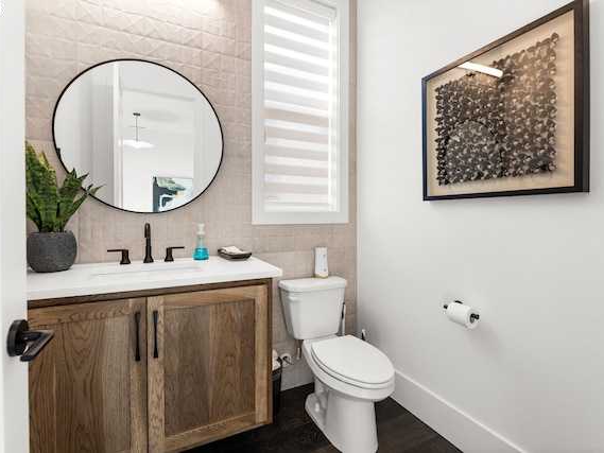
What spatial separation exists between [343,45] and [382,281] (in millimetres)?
1603

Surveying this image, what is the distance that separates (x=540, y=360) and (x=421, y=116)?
123 cm

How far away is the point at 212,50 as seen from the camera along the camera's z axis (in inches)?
71.5

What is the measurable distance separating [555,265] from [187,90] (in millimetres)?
1895

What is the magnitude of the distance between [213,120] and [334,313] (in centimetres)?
134

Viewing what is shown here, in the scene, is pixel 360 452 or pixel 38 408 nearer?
pixel 38 408

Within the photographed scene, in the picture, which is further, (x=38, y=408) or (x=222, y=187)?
(x=222, y=187)

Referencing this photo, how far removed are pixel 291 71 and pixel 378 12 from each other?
2.15 ft

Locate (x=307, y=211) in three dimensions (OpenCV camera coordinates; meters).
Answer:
(0.03, -0.10, 2.10)

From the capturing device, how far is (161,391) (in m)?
1.27

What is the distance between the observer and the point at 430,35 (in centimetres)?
169

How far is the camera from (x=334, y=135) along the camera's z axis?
86.6 inches

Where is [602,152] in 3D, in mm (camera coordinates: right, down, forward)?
(1006, -249, 1102)

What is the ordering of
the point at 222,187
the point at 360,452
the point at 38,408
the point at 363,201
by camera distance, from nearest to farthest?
the point at 38,408 → the point at 360,452 → the point at 222,187 → the point at 363,201

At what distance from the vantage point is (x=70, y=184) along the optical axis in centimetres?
140

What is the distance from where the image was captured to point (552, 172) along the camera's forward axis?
1.20 meters

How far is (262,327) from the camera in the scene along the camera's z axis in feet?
4.79

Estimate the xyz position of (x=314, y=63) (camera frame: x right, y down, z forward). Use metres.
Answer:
(0.08, -1.09, 2.15)

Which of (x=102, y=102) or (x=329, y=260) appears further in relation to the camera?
(x=329, y=260)

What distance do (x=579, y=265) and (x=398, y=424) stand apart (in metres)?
1.20

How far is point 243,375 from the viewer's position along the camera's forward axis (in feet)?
4.71

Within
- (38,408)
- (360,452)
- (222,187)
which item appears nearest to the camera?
(38,408)

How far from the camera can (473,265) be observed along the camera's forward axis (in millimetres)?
1516
